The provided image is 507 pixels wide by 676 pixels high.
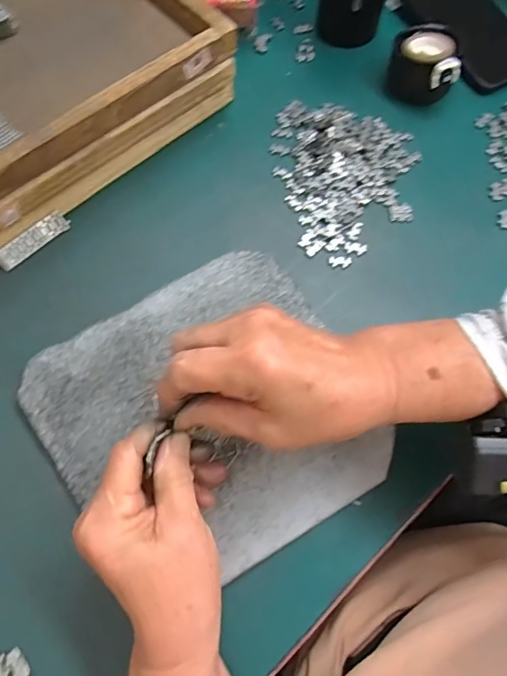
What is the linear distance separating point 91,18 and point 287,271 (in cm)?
28.0

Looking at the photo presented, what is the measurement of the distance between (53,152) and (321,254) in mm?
223

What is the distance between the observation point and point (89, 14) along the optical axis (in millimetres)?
418

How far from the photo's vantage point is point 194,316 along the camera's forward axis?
0.373m

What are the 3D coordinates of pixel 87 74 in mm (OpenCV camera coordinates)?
(-131, -210, 380)

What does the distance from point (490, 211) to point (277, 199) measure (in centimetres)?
18.6

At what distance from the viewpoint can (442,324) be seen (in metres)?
0.275

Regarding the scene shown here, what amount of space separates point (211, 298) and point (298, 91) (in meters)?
0.245

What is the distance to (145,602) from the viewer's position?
23.5cm

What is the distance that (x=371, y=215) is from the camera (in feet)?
1.361

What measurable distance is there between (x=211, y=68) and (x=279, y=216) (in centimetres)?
13.5

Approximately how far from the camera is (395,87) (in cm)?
46.1

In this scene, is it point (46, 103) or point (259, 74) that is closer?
point (46, 103)

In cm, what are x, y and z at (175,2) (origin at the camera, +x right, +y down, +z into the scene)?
(-6.7, -28.8, 41.0)

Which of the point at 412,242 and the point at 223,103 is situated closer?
the point at 412,242

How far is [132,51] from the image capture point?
39.1 centimetres

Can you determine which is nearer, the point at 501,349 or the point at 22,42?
the point at 501,349

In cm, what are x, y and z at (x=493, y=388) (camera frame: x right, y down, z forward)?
(12.5, 2.6, 24.9)

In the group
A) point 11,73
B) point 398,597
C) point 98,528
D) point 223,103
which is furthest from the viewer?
point 223,103

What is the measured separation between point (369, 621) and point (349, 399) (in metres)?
0.189

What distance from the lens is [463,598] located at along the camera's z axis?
275mm

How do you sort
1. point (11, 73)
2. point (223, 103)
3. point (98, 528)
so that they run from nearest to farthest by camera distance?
1. point (98, 528)
2. point (11, 73)
3. point (223, 103)

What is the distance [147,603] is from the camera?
23.5 cm
